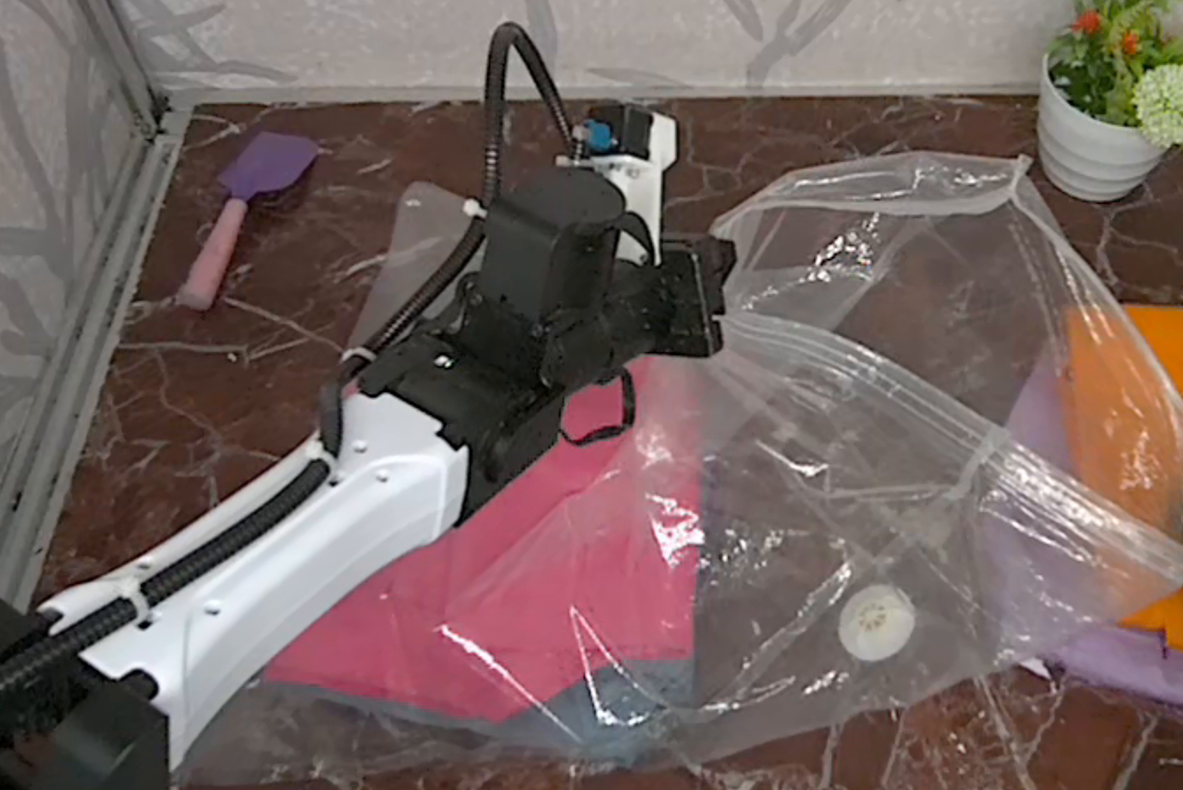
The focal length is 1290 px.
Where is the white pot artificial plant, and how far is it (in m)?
(1120, 88), 1.039 m
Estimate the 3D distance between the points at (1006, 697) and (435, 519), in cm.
47.9
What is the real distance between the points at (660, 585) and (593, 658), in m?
0.061
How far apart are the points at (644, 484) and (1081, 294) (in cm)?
31.9
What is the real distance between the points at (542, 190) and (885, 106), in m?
0.643
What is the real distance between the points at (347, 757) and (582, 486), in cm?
23.0
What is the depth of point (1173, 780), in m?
0.846
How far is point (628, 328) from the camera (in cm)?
71.0
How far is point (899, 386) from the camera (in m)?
0.796
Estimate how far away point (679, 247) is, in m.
0.729
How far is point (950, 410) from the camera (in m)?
0.768
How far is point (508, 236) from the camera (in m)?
0.622
